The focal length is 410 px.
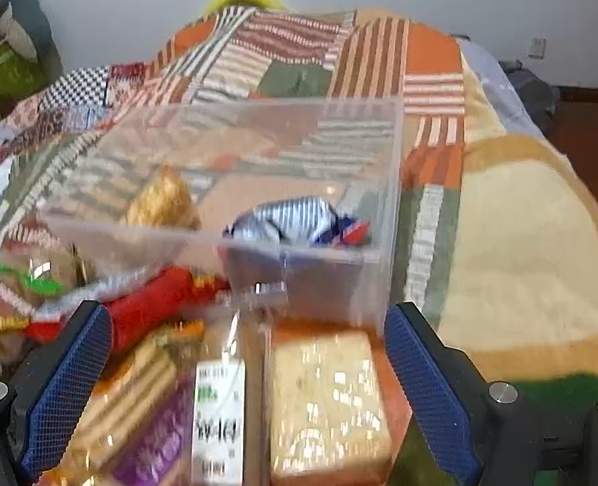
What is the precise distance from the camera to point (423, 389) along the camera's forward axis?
3.58 inches

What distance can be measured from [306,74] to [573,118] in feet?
4.977

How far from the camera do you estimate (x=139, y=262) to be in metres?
0.267

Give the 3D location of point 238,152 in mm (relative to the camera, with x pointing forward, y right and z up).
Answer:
(380, -57, 86)

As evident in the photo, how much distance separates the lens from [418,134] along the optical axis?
1.757ft

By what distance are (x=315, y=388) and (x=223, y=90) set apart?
525 millimetres

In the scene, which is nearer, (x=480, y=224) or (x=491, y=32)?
(x=480, y=224)

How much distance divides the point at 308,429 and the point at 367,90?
57.0cm

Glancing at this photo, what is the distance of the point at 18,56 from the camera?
1.300 meters

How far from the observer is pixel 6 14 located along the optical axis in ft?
3.871

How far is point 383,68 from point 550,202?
1.463 feet

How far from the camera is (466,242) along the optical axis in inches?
11.08

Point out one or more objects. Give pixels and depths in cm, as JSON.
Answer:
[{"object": "blue-and-white striped packet", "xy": [297, 221], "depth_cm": 24.9}, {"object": "golden-brown snack", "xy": [162, 199], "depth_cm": 29.9}, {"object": "white label", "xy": [225, 428], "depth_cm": 16.6}, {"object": "purple-printed pack", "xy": [142, 455], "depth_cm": 16.3}, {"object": "red wrapper", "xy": [162, 305], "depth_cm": 21.1}, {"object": "pale square cake", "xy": [327, 412], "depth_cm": 18.0}]

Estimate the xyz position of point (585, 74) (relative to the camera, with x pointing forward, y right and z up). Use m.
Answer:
(1.503, 1.417, 0.748)

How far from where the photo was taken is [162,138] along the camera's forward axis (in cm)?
37.8

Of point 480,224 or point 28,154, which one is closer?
point 480,224

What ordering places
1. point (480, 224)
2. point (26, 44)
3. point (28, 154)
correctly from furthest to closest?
1. point (26, 44)
2. point (28, 154)
3. point (480, 224)

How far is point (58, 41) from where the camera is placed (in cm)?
145.8
